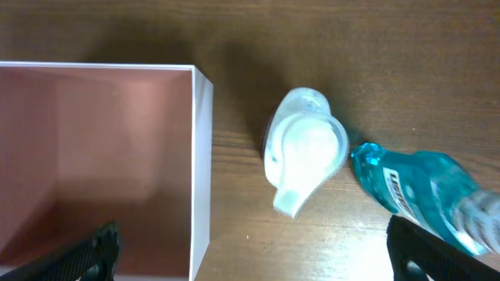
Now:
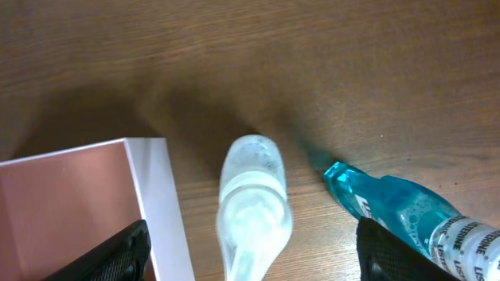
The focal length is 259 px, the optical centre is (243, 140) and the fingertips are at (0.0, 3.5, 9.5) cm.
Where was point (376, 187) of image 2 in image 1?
[410, 159]
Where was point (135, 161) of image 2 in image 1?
[196, 90]
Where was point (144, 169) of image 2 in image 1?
[199, 102]
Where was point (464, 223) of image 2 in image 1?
[490, 193]
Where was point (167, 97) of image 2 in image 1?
[224, 47]
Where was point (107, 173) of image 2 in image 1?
[154, 103]
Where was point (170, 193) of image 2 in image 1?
[208, 134]
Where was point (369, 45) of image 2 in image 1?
[424, 41]
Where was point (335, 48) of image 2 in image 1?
[391, 37]
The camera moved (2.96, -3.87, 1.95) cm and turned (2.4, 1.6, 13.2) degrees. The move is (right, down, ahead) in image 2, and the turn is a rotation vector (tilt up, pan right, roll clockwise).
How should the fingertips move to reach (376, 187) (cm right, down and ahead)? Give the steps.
In image 1: (410, 159)
Lens distortion: small
With the camera's turn undone = (410, 159) rotated by (-2.4, -1.6, -13.2) degrees = (401, 132)
Shift in y = 132 - 187 = -55 px
Pixels from centre = 132 - 140 = -8 px
Depth = (focal length · move down - pixels from centre · move ahead) / shift = (259 · (-3.87) - (-8) · 1.95) / (-55) = (-1002.33 - (-15.6)) / (-55) = -986.73 / (-55) = 17.9 cm
Right of the camera = (x - centre x) · depth / focal length = (376 - 243) · 17.9 / 259 = 9.2 cm
Down from the camera = (y - centre y) · depth / focal length = (187 - 140) · 17.9 / 259 = 3.2 cm
From the fingertips = (right, down, depth) - fingertips = (9.2, 3.2, 17.9) - (0.0, 3.5, 9.5) = (9.2, -0.3, 8.4) cm
Between the fingers? no
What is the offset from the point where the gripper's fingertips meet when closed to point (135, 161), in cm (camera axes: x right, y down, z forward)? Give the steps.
In image 1: (196, 90)
Lens distortion: small
With the camera's turn undone = (196, 90) rotated by (-2.4, -1.6, -13.2) degrees = (180, 114)
Shift in y = 114 - 161 = -47 px
Pixels from centre = 114 - 140 = -26 px
Depth = (focal length · move down - pixels from centre · move ahead) / shift = (259 · (-3.87) - (-26) · 1.95) / (-47) = (-1002.33 - (-50.7)) / (-47) = -951.63 / (-47) = 20.2 cm
Right of the camera = (x - centre x) · depth / focal length = (135 - 243) · 20.2 / 259 = -8.4 cm
Down from the camera = (y - centre y) · depth / focal length = (161 - 140) · 20.2 / 259 = 1.6 cm
From the fingertips = (right, down, depth) - fingertips = (-8.4, 1.6, 20.2) - (0.0, 3.5, 9.5) = (-8.4, -1.9, 10.7) cm
Between the fingers? no
